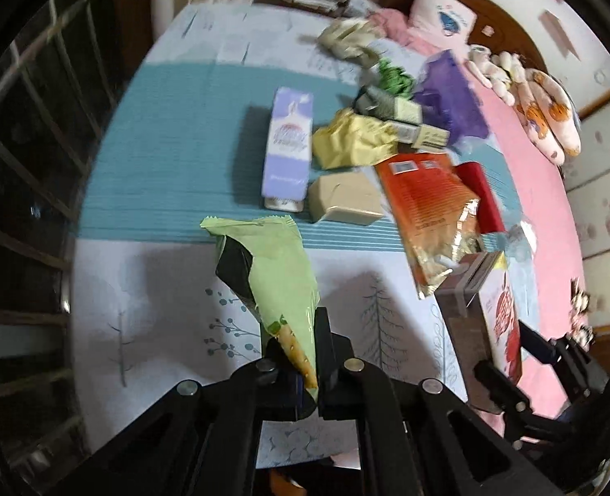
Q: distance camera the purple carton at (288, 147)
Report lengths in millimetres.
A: It's about 166 mm away.
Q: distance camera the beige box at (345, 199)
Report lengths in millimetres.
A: It's about 183 mm away.
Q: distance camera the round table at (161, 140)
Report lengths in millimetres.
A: It's about 176 mm away.
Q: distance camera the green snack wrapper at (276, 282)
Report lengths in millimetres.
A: It's about 93 mm away.
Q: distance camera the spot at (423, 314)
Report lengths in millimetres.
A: It's about 208 mm away.
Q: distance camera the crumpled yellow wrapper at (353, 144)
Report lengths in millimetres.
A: It's about 183 mm away.
